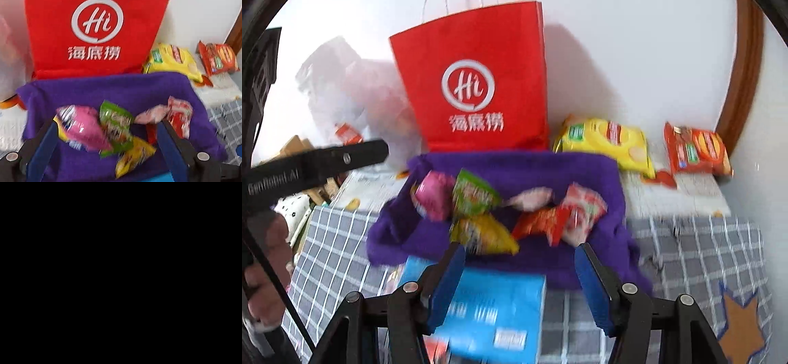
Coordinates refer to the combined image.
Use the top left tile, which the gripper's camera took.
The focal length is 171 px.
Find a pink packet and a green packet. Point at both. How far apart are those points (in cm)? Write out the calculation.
Pink packet: at (83, 130), depth ≈ 22.8 cm
Green packet: at (117, 124), depth ≈ 24.9 cm
Offset in the image plane ≈ 4.9 cm
Depth offset = 24.9 - 22.8 = 2.1 cm
Straight-line distance = √(offset in the image plane² + depth offset²) = √(4.9² + 2.1²) = 5.3 cm
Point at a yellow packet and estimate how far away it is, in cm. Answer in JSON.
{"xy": [132, 158], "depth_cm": 22.2}
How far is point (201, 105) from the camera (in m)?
0.326
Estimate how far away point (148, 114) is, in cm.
30.1
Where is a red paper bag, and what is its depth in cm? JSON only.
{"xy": [97, 10], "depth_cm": 24.9}
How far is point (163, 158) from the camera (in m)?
0.269
